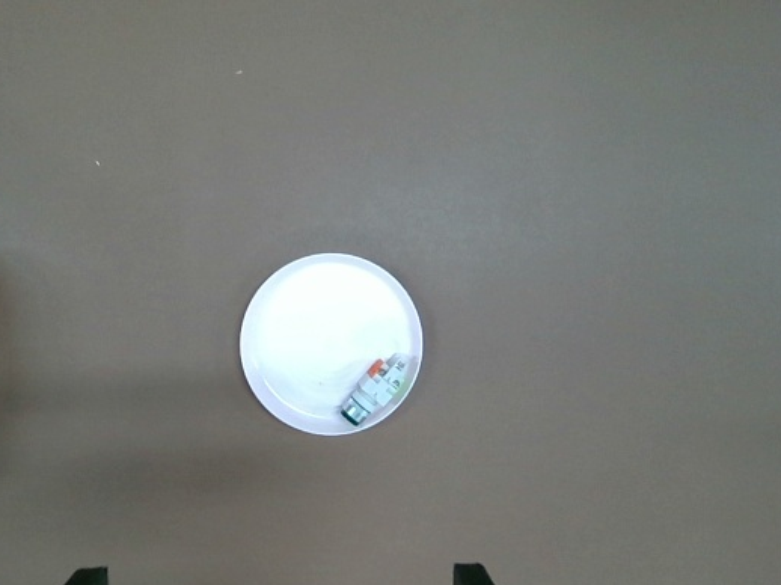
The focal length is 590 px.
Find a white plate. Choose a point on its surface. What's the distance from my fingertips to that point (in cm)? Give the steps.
Where the fingertips would meet: at (281, 576), depth ≈ 16.4 cm
White plate: at (332, 312), depth ≈ 60.1 cm
Ahead = object depth − fingertip depth = 60.1 − 16.4 = 43.7 cm
Right of the fingertips ≈ 2.4 cm
Down from the fingertips ≈ -11.3 cm
Straight-line distance = √(ahead² + right² + down²) = √(43.7² + 2.4² + (-11.3)²) = 45.2 cm
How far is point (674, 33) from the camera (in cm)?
57.1
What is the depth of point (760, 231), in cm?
59.4
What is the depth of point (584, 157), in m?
0.585
